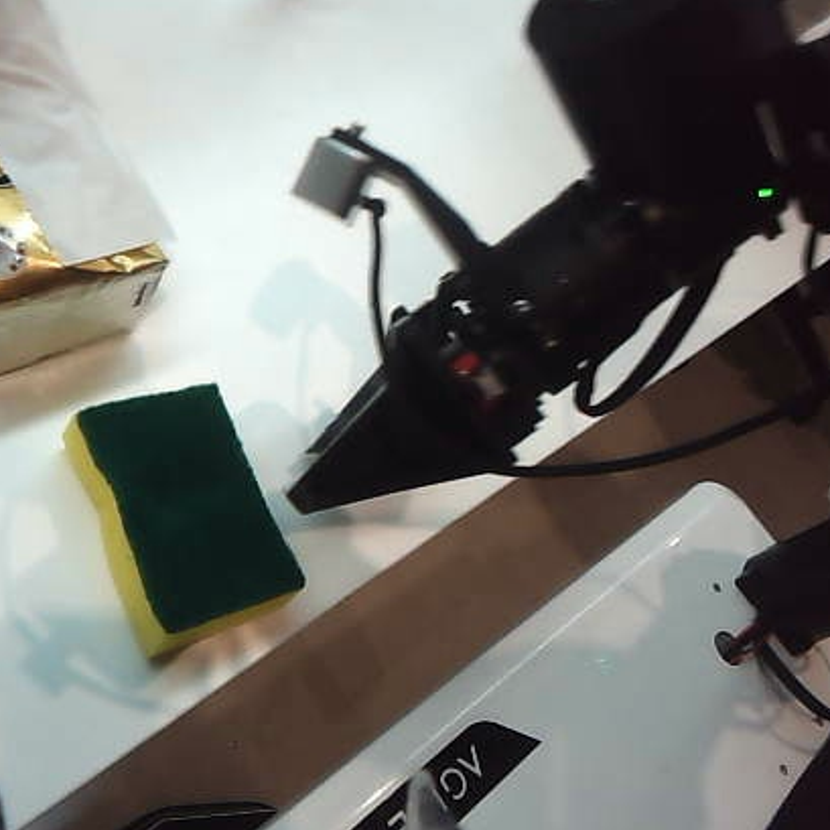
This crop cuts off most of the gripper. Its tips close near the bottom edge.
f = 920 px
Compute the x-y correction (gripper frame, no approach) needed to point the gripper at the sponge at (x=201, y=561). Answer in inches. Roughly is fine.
left 1 in, down 6 in

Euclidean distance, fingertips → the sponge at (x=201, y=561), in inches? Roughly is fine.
approx. 11 in

